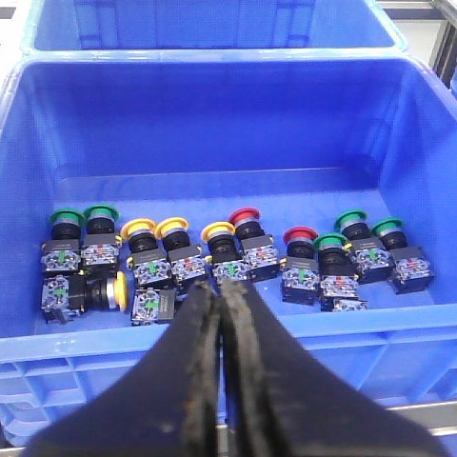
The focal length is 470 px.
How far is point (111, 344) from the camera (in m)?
0.267
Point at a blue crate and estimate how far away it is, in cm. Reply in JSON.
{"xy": [60, 24], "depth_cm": 62.1}
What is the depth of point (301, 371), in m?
0.073
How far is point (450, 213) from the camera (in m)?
0.457
